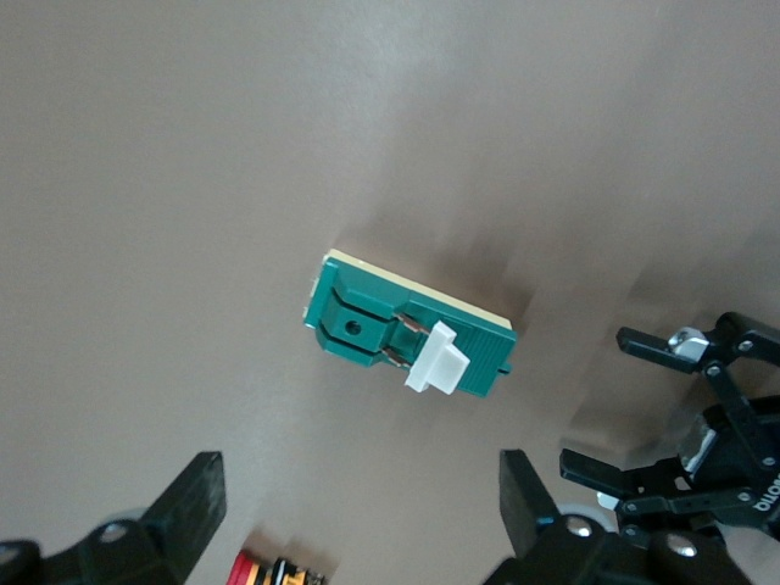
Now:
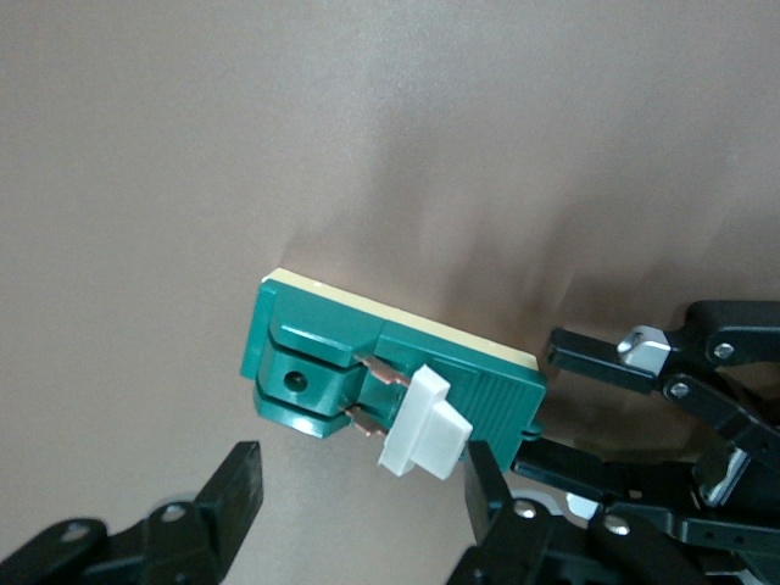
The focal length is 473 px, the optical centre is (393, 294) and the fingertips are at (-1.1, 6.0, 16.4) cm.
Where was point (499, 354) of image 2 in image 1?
[485, 316]
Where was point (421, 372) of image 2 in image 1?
[438, 324]
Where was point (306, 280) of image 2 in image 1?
[353, 259]
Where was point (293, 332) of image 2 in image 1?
[355, 293]
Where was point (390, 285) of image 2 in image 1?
[413, 266]
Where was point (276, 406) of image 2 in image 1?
[336, 344]
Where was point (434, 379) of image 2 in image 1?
[446, 330]
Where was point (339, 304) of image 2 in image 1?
[378, 276]
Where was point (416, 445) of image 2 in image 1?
[432, 372]
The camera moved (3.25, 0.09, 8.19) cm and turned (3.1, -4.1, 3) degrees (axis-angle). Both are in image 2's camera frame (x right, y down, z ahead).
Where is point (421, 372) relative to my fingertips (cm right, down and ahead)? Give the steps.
In image 1: (438, 324)
Lens distortion: small
With the camera's turn undone = (438, 324) rotated by (-3.1, 4.1, -3) degrees = (475, 347)
Parallax in x = 475 - 421 = 54 px
Pixels from centre = 475 - 393 = 82 px
Depth = (focal length * move right - pixels from centre * move ahead) / parallax = (473 * 3.25 - 82 * 8.19) / 54 = (1537.25 - 671.58) / 54 = 865.67 / 54 = 16.0 cm
Right of the camera = (x - centre x) * depth / focal length = (421 - 393) * 16.0 / 473 = 0.9 cm
Down from the camera = (y - centre y) * depth / focal length = (372 - 294) * 16.0 / 473 = 2.6 cm
From the fingertips = (right, down, depth) - fingertips = (0.9, 2.6, 16.0) - (-1.1, 6.0, 16.4) = (2.0, -3.4, -0.4) cm
Between the fingers? no
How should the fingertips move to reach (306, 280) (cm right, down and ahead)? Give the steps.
In image 1: (353, 259)
Lens distortion: small
With the camera's turn undone = (353, 259) rotated by (-3.1, 4.1, -3) degrees = (386, 286)
Parallax in x = 386 - 306 = 80 px
Pixels from centre = 386 - 393 = -7 px
Depth = (focal length * move right - pixels from centre * move ahead) / parallax = (473 * 3.25 - (-7) * 8.19) / 80 = (1537.25 - (-57.33)) / 80 = 1594.58 / 80 = 19.9 cm
Right of the camera = (x - centre x) * depth / focal length = (306 - 393) * 19.9 / 473 = -3.7 cm
Down from the camera = (y - centre y) * depth / focal length = (280 - 294) * 19.9 / 473 = -0.6 cm
From the fingertips = (right, down, depth) - fingertips = (-3.7, -0.6, 19.9) - (-1.1, 6.0, 16.4) = (-2.6, -6.6, 3.5) cm
Between the fingers? no
